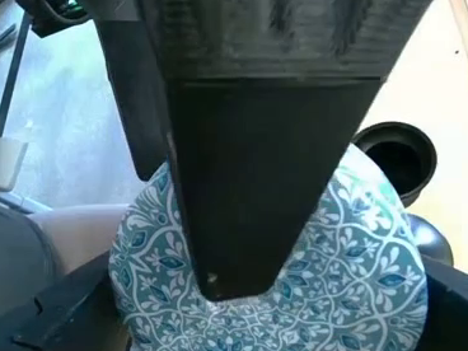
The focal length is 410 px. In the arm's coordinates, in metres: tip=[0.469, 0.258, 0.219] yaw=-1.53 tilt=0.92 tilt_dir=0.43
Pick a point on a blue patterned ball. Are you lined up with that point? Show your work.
Blue patterned ball: at (319, 300)
Spot straight below the gripper: (265, 256)
Error right in the picture: about 0.019 m
Error up in the picture: about -0.018 m
Picture right, in the arm's axes = (cos(yaw), sin(yaw)) = (cos(-1.53), sin(-1.53)) = (0.041, -0.999)
Picture up, in the arm's axes = (-sin(yaw), cos(yaw)) = (0.999, 0.041)
Move = error right * picture right + error up * picture up = 0.019 * (0.041, -0.999) + (-0.018) * (0.999, 0.041) = (-0.017, -0.020) m
Target = tip + move = (0.469, 0.258) + (-0.017, -0.020) = (0.452, 0.238) m
Length of the move = sqrt((-0.017)^2 + (-0.020)^2) = 0.026 m
Lined up (within 0.02 m)? 0.026 >= 0.02, so no
